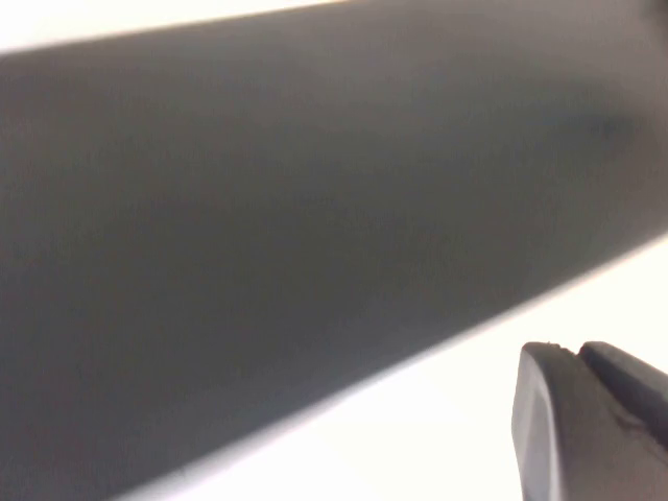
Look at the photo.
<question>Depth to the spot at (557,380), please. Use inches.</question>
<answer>The spot at (557,380) has a depth from the camera of 3.8 inches.</answer>
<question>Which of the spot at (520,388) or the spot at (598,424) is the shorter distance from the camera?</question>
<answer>Depth-wise, of the spot at (520,388) and the spot at (598,424), the nearer is the spot at (598,424).</answer>
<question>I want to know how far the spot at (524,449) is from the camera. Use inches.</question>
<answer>Seen from the camera, the spot at (524,449) lies at a depth of 4.3 inches.</answer>
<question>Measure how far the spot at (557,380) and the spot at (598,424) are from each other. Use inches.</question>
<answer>The distance from the spot at (557,380) to the spot at (598,424) is 0.5 inches.</answer>
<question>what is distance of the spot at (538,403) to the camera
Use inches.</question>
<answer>Looking through the camera, the spot at (538,403) is about 3.9 inches away.</answer>
